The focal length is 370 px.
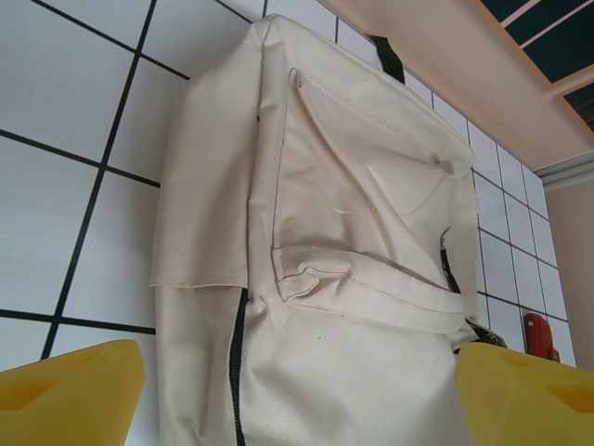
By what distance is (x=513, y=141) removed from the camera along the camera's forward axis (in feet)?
2.338

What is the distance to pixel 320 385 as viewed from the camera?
0.242 m

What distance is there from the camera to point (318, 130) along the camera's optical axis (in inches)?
10.93

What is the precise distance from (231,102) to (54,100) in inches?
4.50

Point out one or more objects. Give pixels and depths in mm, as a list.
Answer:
- bag (353, 231): 275 mm

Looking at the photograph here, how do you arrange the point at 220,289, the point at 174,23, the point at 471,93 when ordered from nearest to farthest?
the point at 220,289, the point at 174,23, the point at 471,93

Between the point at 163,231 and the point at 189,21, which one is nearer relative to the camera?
the point at 163,231

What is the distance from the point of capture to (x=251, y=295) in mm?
206

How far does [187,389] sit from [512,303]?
0.528 metres

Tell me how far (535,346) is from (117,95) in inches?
24.51

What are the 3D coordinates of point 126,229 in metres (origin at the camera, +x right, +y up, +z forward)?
(-0.112, -0.003, 0.243)

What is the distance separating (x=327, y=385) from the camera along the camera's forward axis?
24.5 cm

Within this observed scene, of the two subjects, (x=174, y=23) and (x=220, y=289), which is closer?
(x=220, y=289)

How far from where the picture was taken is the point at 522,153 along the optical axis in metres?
0.743

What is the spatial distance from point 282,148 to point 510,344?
18.50 inches

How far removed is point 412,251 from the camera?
1.011ft

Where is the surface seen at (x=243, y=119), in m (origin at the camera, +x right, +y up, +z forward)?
(-0.034, 0.070, 0.243)

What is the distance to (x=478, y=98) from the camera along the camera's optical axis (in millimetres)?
619
